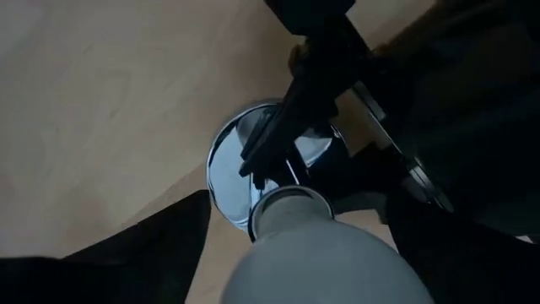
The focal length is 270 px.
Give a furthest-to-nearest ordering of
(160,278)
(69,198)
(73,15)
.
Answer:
(69,198)
(73,15)
(160,278)

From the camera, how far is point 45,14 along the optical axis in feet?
0.561

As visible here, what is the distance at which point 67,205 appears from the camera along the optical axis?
207mm

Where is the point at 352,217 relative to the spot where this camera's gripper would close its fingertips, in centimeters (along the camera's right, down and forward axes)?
(5.7, 3.5, 11.7)

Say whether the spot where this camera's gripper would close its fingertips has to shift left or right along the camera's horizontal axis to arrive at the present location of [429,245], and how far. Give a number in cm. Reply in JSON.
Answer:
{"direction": "right", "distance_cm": 3.6}

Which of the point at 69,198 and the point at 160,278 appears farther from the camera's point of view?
the point at 69,198

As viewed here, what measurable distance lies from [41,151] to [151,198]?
0.271 ft

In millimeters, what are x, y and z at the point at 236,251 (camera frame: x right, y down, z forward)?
(-28, 82, 228)

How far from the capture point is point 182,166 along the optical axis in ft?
0.671

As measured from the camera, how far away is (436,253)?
77mm

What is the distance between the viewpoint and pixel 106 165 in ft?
0.659

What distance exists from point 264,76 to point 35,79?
15.3 cm

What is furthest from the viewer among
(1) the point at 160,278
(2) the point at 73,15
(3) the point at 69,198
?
(3) the point at 69,198

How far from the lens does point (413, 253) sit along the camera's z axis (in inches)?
3.46

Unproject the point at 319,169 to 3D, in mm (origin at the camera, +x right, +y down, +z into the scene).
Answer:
(30, 10, 170)

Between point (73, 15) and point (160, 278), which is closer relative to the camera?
point (160, 278)

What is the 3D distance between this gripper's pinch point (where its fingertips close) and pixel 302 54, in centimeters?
6.5

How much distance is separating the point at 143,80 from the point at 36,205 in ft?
0.424

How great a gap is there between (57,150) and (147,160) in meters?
0.063

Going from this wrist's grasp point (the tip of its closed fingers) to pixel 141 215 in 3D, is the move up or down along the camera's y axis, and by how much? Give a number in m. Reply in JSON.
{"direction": "down", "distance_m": 0.030}

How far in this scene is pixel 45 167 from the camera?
19.8 centimetres

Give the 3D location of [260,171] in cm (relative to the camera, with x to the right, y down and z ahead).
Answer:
(-0.6, 1.2, 17.1)

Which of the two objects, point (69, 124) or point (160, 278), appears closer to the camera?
point (160, 278)

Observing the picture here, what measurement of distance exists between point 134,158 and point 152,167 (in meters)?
0.014

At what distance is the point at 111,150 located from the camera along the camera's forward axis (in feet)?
0.650

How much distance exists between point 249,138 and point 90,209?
0.137m

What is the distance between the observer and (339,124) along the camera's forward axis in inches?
7.98
